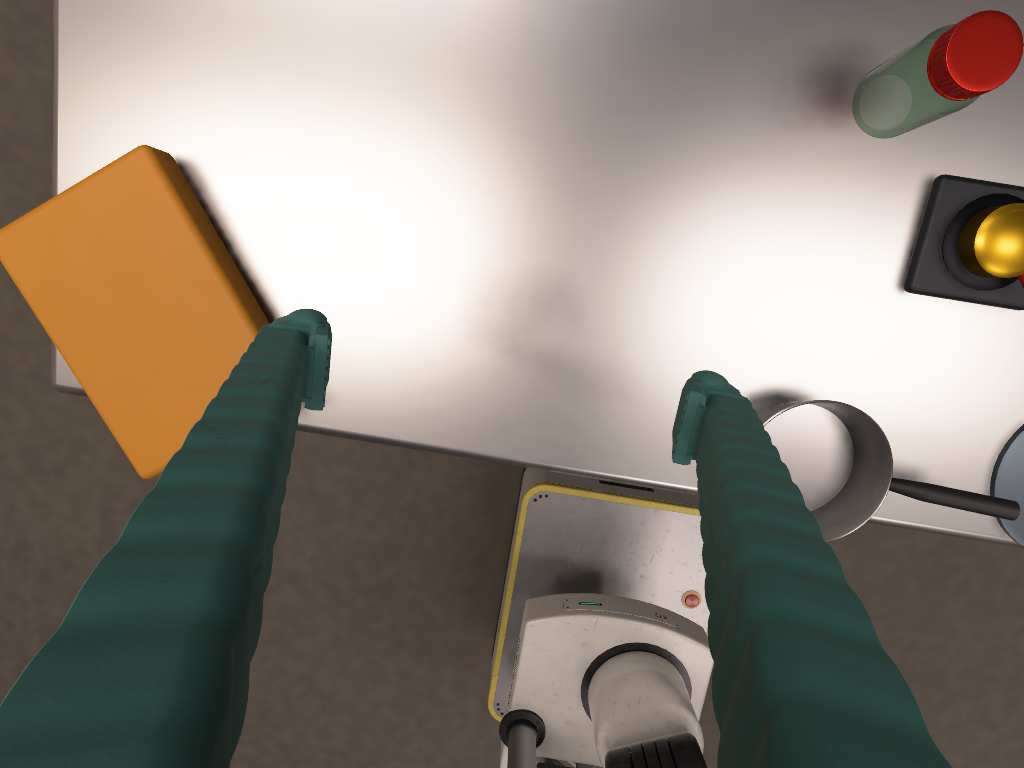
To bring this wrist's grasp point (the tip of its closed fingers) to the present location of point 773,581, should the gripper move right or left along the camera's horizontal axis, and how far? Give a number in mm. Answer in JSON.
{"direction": "right", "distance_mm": 54}

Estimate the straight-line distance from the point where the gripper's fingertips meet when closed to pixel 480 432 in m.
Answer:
0.375

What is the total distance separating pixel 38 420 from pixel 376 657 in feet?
4.005

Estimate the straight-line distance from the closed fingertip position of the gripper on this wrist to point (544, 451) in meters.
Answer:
0.382

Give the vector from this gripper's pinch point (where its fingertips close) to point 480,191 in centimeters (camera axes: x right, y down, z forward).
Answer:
(-3.3, -21.9, 31.8)

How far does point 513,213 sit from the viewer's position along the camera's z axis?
2.049ft

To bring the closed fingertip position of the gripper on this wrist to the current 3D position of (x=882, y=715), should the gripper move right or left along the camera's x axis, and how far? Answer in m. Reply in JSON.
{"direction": "right", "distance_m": 0.055}

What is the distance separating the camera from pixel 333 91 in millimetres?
607

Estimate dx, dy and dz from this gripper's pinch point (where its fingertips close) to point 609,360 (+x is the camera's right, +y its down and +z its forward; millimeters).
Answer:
(120, -27, 348)

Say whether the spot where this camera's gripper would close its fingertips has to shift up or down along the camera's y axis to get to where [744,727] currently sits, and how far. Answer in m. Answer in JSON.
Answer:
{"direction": "down", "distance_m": 0.056}

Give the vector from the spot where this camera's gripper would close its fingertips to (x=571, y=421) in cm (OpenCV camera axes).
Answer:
(7.6, 4.7, 36.2)

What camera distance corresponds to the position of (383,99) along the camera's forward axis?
1.993 feet

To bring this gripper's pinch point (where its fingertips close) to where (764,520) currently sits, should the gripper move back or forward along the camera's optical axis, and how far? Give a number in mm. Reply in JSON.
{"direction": "back", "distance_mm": 168}

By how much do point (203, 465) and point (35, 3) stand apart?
6.508 feet

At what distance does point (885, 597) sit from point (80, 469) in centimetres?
241.1

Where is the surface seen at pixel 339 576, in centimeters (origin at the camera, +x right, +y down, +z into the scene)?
(-52.3, 58.3, 164.3)

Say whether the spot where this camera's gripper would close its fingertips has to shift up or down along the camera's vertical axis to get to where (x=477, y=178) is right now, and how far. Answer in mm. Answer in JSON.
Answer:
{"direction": "up", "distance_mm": 233}

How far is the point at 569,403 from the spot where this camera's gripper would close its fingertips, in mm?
367

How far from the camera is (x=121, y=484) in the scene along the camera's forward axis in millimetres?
1613

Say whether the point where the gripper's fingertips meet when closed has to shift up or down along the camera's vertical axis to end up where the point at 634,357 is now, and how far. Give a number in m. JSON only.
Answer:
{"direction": "up", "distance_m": 0.030}
